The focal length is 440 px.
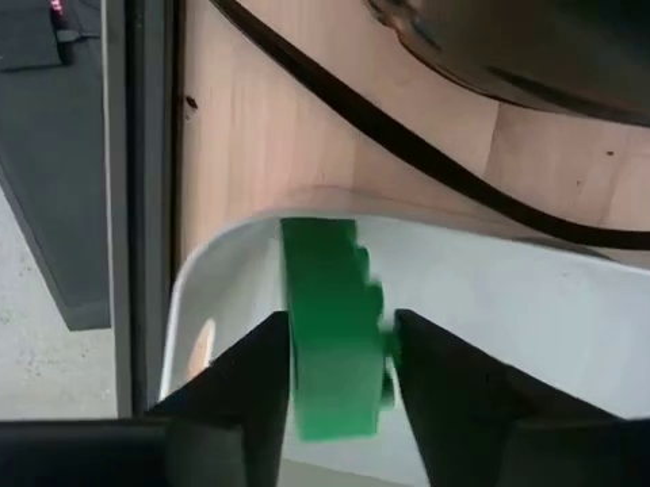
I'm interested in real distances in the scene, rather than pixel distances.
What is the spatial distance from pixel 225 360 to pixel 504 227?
0.126 metres

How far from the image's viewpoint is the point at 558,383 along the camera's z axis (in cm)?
18.2

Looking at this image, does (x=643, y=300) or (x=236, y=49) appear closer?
(x=236, y=49)

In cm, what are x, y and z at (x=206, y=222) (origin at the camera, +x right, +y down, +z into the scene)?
(-4.6, -0.8, 16.7)

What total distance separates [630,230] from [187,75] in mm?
170

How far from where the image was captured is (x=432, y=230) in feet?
0.542

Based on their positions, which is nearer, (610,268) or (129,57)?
(129,57)

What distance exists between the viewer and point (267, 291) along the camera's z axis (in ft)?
0.556

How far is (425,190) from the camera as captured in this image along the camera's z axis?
0.163m

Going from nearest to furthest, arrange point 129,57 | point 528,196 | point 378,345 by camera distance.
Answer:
point 378,345 → point 129,57 → point 528,196

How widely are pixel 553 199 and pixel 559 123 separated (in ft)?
0.087

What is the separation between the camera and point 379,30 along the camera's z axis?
5.82 inches

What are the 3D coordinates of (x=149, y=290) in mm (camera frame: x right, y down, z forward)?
(-69, 18, 168)

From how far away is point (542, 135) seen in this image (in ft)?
0.517

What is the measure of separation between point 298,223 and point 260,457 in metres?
0.064

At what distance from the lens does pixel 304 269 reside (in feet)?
0.334

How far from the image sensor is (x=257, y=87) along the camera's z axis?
15.3cm
